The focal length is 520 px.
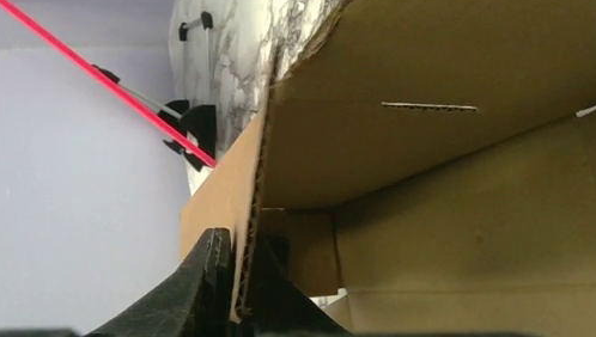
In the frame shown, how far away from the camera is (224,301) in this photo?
0.104 m

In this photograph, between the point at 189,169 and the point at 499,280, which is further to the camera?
the point at 189,169

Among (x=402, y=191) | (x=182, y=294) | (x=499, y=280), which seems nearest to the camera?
(x=182, y=294)

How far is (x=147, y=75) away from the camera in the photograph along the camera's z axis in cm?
82.6

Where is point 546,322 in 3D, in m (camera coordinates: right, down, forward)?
(0.080, 0.050, 0.174)

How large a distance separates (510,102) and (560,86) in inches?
0.49

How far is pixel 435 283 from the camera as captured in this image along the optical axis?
0.226 metres

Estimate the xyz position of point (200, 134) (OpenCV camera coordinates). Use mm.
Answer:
(-107, -37, 562)

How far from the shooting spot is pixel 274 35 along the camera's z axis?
0.378 metres

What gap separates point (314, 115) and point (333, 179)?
0.309 ft

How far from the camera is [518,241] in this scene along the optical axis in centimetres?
18.2

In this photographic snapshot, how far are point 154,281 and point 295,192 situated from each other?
533mm

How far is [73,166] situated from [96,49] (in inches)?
8.19

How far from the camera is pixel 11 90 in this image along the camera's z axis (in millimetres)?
767

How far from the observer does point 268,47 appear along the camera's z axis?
391 mm

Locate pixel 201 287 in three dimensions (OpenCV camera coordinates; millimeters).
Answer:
(-18, 23, 97)

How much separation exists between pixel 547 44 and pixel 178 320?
87mm

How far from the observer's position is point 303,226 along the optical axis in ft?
1.003

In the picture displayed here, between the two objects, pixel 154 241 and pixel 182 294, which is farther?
pixel 154 241

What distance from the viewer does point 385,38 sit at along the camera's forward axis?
9.7 centimetres

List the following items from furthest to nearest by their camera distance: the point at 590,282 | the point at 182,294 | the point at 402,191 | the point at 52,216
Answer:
the point at 52,216
the point at 402,191
the point at 590,282
the point at 182,294

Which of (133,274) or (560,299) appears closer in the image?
(560,299)

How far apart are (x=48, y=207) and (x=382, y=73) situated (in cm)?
71.4
